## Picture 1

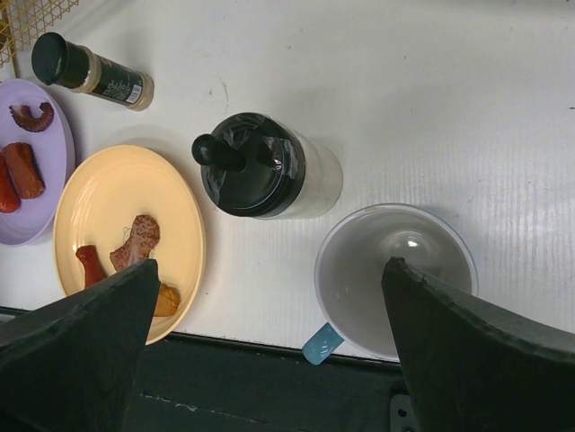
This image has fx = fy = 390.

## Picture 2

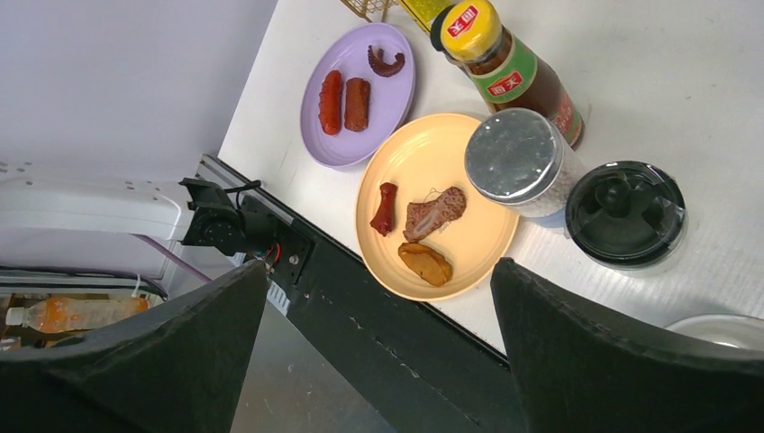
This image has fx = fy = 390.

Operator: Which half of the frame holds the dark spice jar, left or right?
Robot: Right
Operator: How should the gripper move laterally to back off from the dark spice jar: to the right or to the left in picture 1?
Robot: Right
